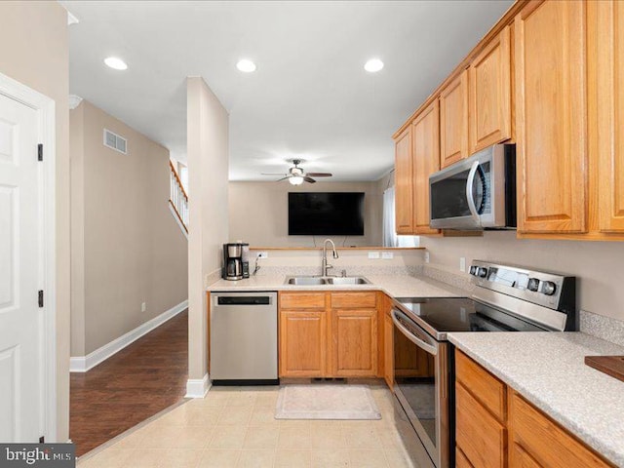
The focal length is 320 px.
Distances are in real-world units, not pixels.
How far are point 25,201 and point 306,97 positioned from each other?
2.42 meters

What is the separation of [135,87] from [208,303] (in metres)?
2.08

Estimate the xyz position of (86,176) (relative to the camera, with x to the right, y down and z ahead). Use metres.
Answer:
(-2.30, -0.58, 3.28)

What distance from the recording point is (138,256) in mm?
4238

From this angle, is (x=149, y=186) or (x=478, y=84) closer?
(x=478, y=84)

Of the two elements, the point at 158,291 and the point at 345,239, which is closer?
the point at 158,291

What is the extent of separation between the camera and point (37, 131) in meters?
1.78

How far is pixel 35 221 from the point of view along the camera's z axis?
177cm

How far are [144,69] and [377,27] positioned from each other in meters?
1.87

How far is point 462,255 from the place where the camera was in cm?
258

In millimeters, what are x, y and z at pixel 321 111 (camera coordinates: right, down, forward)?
(104, -1374, 3611)

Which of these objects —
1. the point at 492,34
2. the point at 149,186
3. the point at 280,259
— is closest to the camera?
the point at 492,34

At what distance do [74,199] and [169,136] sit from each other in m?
1.63

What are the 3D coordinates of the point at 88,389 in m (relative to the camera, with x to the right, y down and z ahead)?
(-1.97, 1.37, 2.84)

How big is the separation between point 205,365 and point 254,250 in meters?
1.23

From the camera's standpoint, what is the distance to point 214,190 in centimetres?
308

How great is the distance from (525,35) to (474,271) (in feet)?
4.56

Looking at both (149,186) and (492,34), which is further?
(149,186)

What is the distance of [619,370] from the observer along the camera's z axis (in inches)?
40.0

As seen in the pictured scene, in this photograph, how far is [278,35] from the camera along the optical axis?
7.14ft

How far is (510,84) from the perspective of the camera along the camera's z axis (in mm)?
1486

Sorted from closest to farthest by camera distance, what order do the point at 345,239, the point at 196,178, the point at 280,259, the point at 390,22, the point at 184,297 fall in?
the point at 390,22, the point at 196,178, the point at 280,259, the point at 184,297, the point at 345,239

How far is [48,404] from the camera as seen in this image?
1.81m
